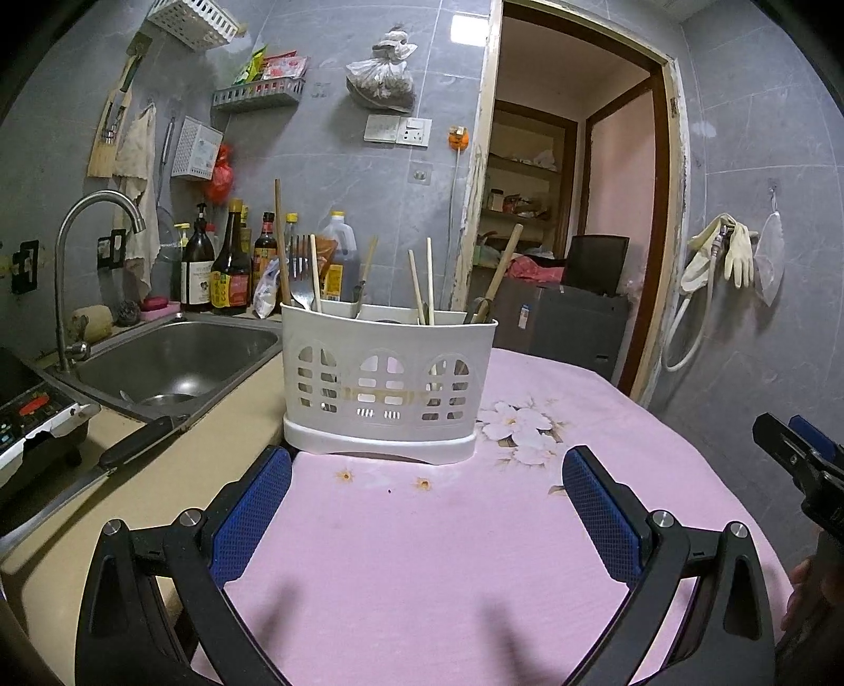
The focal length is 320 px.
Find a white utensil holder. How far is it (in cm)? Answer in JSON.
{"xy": [373, 387], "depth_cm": 25.4}
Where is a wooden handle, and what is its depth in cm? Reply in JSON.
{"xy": [285, 289], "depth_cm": 25.6}
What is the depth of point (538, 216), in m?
1.961
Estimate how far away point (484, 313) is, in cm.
28.5
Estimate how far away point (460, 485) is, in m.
0.254
